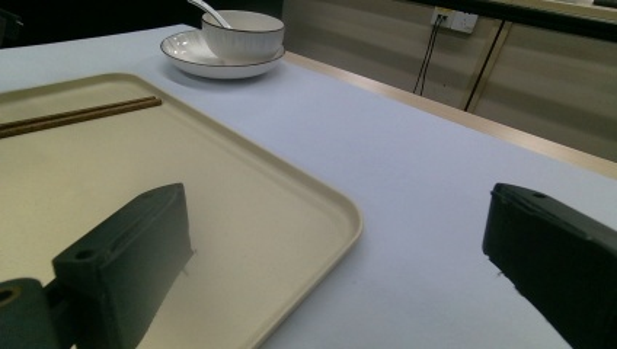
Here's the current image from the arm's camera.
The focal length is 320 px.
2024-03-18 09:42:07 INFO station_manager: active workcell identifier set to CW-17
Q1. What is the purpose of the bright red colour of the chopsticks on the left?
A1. They are brown, not bright red.

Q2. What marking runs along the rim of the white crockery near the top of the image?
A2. A thin dark line

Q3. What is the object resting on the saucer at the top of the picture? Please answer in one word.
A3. Bowl

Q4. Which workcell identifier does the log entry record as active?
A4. The log entry records the active workcell identifier as CW-17.

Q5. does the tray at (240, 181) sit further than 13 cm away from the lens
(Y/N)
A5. Y

